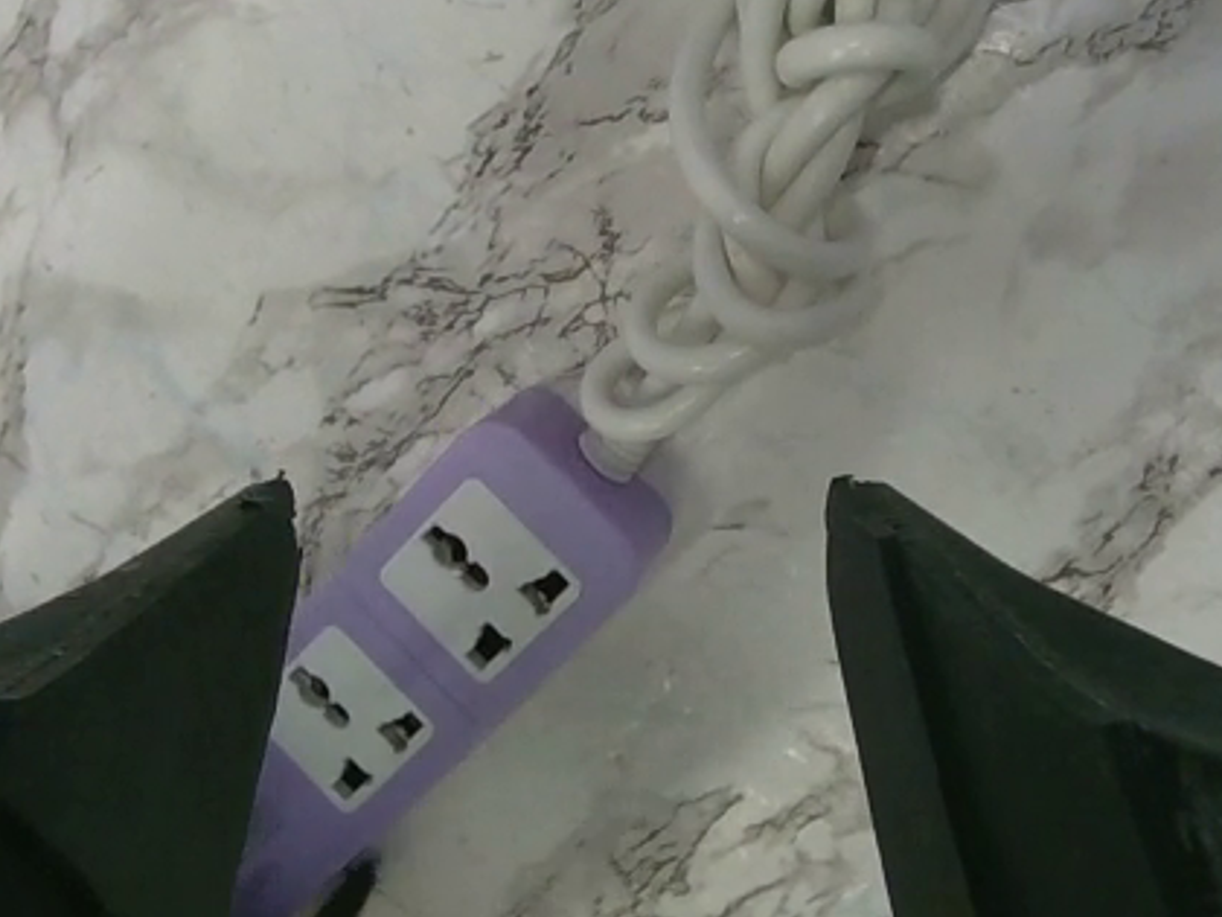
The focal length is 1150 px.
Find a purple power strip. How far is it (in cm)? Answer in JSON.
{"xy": [606, 531], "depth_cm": 24.7}
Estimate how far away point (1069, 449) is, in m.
0.235
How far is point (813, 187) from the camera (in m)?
0.240
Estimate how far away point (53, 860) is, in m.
0.084
